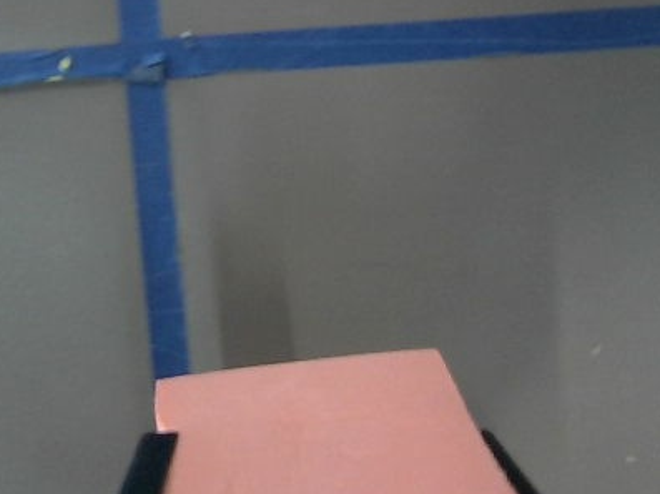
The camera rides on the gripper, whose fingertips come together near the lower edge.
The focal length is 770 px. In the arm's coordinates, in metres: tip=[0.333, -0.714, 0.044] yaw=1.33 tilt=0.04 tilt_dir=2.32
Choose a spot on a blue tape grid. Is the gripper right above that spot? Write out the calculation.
Blue tape grid: pixel (145, 59)
Spot straight below the gripper: (315, 472)
Gap right in the picture: about -0.038 m
Gap up in the picture: about 0.091 m
Picture right, in the arm's axes = (cos(yaw), sin(yaw)) = (cos(1.33), sin(1.33)) = (0.238, 0.971)
Picture up, in the arm's axes = (-sin(yaw), cos(yaw)) = (-0.971, 0.238)
Move = gap right * picture right + gap up * picture up = -0.038 * (0.238, 0.971) + 0.091 * (-0.971, 0.238) = (-0.097, -0.015) m
Target = tip + move = (0.333, -0.714) + (-0.097, -0.015) = (0.236, -0.729) m
Length of the move = sqrt((-0.097)^2 + (-0.015)^2) = 0.098 m
Lined up (within 0.02 m)? 0.098 >= 0.02, so no
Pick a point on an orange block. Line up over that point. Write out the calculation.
Orange block: pixel (333, 473)
Spot straight below the gripper: (315, 472)
Gap right in the picture: about 0.001 m
Gap up in the picture: about 0.012 m
Picture right, in the arm's axes = (cos(yaw), sin(yaw)) = (cos(1.33), sin(1.33)) = (0.238, 0.971)
Picture up, in the arm's axes = (-sin(yaw), cos(yaw)) = (-0.971, 0.238)
Move = gap right * picture right + gap up * picture up = 0.001 * (0.238, 0.971) + 0.012 * (-0.971, 0.238) = (-0.011, 0.004) m
Target = tip + move = (0.333, -0.714) + (-0.011, 0.004) = (0.322, -0.710) m
Length of the move = sqrt((-0.011)^2 + 0.004^2) = 0.012 m
Lined up before the move (within 0.02 m)? 0.012 < 0.02, so yes
